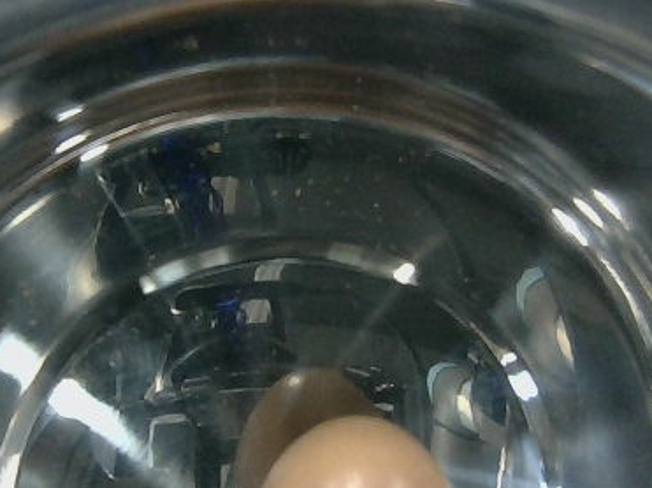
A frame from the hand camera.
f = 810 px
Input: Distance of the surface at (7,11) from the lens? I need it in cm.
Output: It's about 11.2 centimeters away.
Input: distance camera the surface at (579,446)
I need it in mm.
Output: Looks like 205 millimeters.
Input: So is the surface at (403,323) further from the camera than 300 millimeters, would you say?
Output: No.
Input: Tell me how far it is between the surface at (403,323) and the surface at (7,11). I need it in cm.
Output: Roughly 12.5 centimeters in a straight line.
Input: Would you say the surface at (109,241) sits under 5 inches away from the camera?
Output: No.
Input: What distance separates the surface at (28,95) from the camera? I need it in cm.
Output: Its depth is about 13.6 centimeters.
